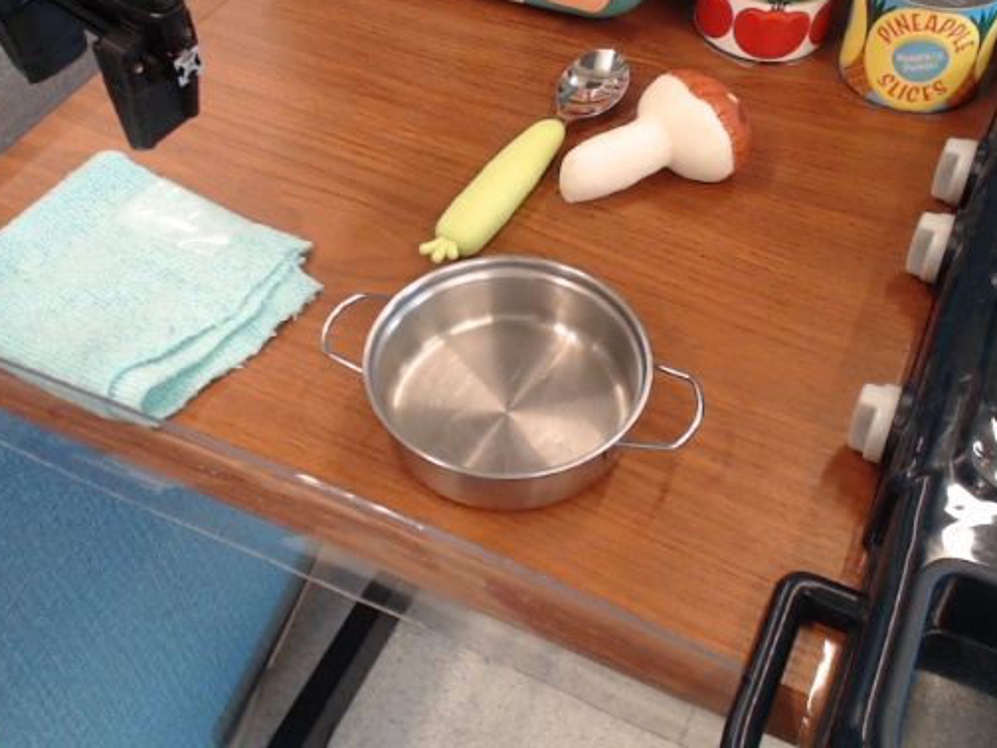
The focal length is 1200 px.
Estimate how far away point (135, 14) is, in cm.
36.7
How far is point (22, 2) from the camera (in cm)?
40.4
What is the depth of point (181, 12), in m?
0.374
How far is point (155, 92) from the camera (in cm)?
39.5
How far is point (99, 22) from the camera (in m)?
0.378
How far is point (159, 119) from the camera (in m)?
0.403
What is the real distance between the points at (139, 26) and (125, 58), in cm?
1.0
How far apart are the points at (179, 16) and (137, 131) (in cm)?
4.4
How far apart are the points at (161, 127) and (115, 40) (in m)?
0.046
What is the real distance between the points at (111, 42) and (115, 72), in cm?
1.1
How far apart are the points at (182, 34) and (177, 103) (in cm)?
3.4
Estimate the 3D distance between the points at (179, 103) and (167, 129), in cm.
1.0
